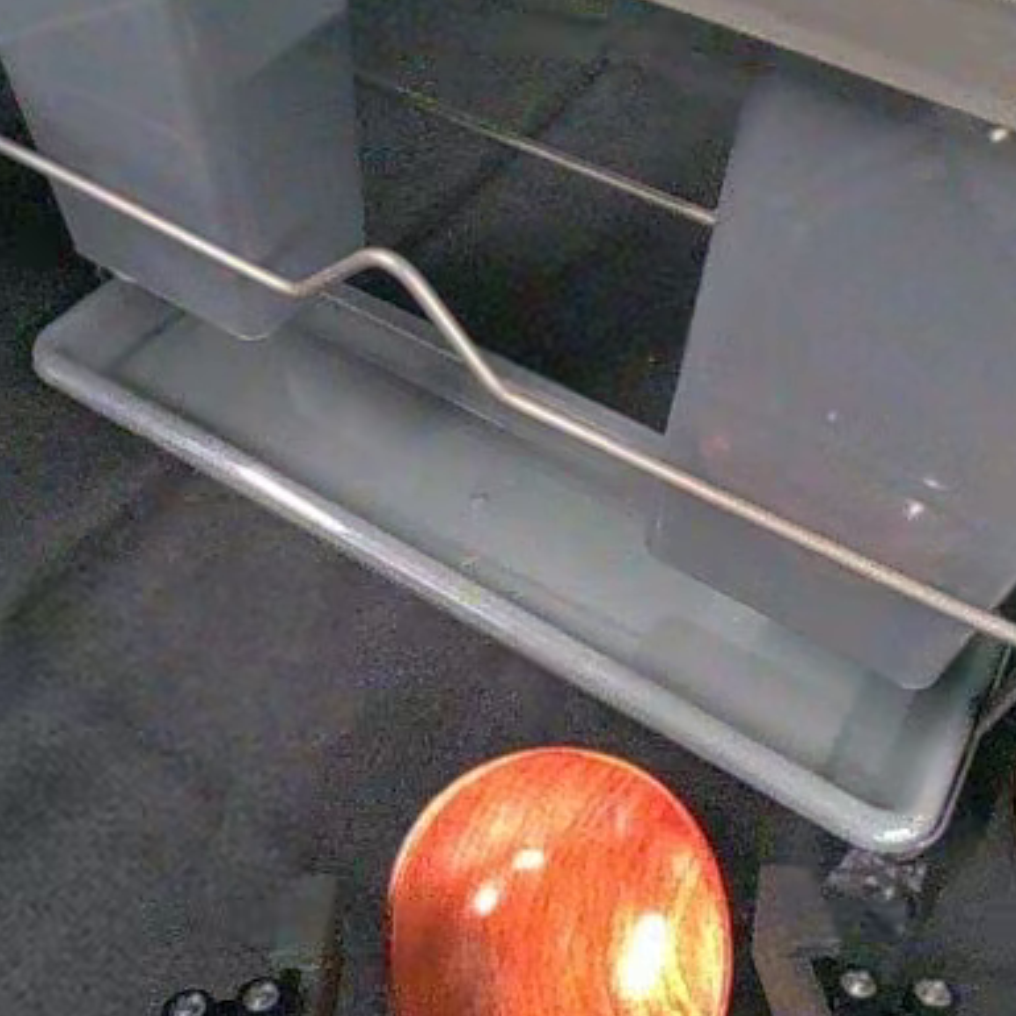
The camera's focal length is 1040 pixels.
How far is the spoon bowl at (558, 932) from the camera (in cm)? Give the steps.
Physical size: about 6.0 cm
Edge pixels: (386, 943), (731, 930)
Size in pixels = sqrt((731 - 386)^2 + (943 - 930)^2) = 345 px
Distance from the camera = focal length * physical size / size in pixels = 1040 * 6.0 / 345 = 18.1 cm
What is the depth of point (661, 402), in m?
0.29
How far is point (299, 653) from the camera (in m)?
0.23
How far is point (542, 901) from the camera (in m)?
0.18
